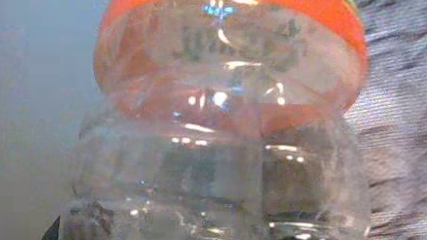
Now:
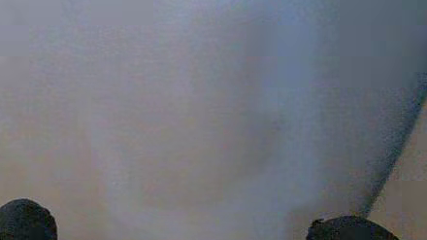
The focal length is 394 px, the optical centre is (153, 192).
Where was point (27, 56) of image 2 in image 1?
[63, 94]
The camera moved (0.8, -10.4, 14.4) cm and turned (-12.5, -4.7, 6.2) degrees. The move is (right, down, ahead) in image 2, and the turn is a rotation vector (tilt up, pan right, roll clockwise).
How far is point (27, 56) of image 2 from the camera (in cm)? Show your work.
Match in image 1: (63, 94)
Lens distortion: small
Corrected for the turn = (63, 94) rotated by (12.5, 4.7, -6.2) degrees = (75, 8)
Parallax in x = 75 - 27 = 48 px
Pixels from centre = 75 - 153 = -78 px
Depth = (focal length × move right - pixels from centre × move ahead) / parallax = (394 × 0.8 - (-78) × 14.4) / 48 = (315.2 - (-1123.2)) / 48 = 1438.4 / 48 = 30.0 cm
